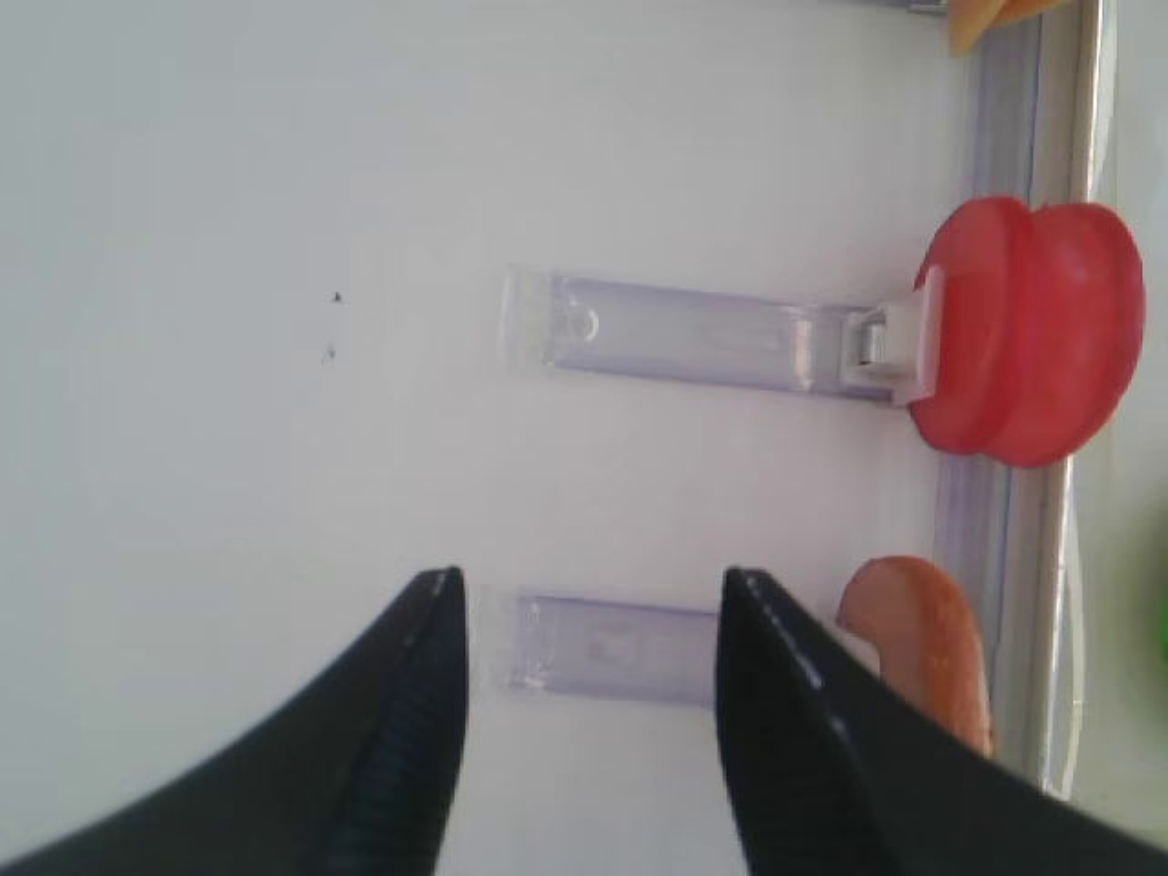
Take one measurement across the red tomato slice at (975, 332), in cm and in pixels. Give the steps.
Actual span: about 7.7 cm
Edges: (969, 450), (983, 199)
Span in pixels = sqrt((983 - 969)^2 + (450 - 199)^2) = 251 px
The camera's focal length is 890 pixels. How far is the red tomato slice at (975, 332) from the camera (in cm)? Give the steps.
Depth = focal length * actual span / span in pixels = 890 * 7.7 / 251 = 27.3 cm
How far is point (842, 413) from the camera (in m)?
0.33
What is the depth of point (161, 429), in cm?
32.4
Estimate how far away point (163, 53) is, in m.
0.34
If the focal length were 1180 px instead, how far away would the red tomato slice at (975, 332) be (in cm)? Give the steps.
Depth = focal length * actual span / span in pixels = 1180 * 7.7 / 251 = 36.2 cm
